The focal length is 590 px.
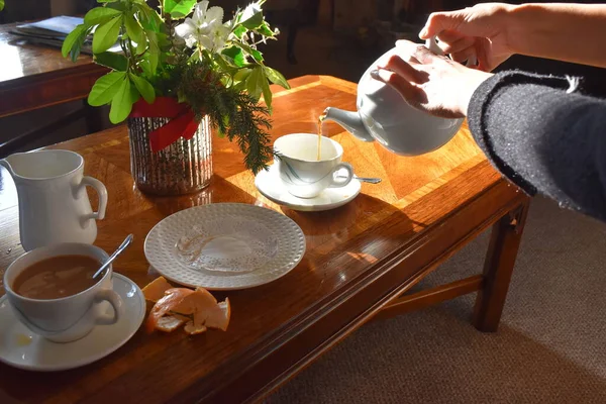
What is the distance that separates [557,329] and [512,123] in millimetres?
1169

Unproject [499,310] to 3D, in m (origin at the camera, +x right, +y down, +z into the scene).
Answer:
(0.49, 0.27, 1.49)

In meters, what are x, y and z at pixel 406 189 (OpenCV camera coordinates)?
(0.18, -0.02, 1.03)

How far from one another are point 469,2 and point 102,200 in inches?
70.2

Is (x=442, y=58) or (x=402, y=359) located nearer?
(x=442, y=58)

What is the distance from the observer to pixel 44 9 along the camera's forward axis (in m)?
2.34

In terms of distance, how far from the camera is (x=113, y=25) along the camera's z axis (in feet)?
2.45

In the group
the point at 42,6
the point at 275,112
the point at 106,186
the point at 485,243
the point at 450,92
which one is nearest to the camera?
the point at 450,92

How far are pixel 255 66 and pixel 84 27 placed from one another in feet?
0.78

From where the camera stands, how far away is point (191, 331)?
661 mm

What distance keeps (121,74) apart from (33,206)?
0.21 metres

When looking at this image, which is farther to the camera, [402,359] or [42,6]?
[42,6]

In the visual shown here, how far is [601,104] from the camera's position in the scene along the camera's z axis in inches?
20.5

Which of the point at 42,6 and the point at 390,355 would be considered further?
the point at 42,6

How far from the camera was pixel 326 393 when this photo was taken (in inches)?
51.4

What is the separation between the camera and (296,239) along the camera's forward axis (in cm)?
83

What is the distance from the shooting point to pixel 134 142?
0.92m

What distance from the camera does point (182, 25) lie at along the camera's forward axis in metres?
0.83

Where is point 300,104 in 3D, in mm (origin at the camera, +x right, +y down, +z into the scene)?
(-6, -232, 1410)

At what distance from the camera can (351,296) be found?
76cm

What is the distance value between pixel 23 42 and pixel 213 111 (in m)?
1.35

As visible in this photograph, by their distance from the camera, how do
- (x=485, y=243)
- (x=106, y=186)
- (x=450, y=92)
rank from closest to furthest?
1. (x=450, y=92)
2. (x=106, y=186)
3. (x=485, y=243)

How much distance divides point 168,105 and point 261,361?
16.0 inches
